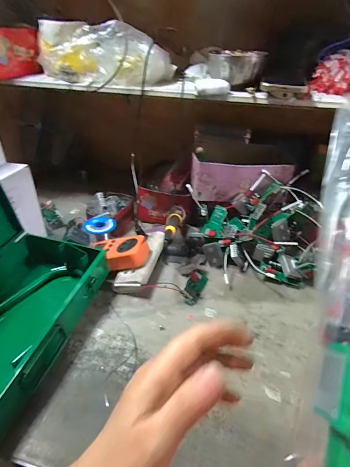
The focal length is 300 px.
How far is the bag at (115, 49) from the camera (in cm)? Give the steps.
Endpoints: (38, 53), (169, 54)
Physical size ~ 25.1 cm
Size in the image = sqrt((169 - 38)**2 + (54 - 53)**2) = 131 px
Depth = focal length * physical size / size in the image = 300 * 25.1 / 131 = 57.5 cm
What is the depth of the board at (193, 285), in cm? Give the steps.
Endpoints: (202, 270), (187, 303)
Physical size ~ 6.5 cm
Size in the image = sqrt((202 - 187)**2 + (303 - 270)**2) = 36 px
Depth = focal length * physical size / size in the image = 300 * 6.5 / 36 = 54.2 cm
